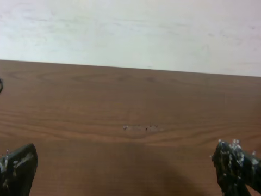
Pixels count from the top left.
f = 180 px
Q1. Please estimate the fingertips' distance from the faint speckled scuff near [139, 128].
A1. roughly 27.0 cm

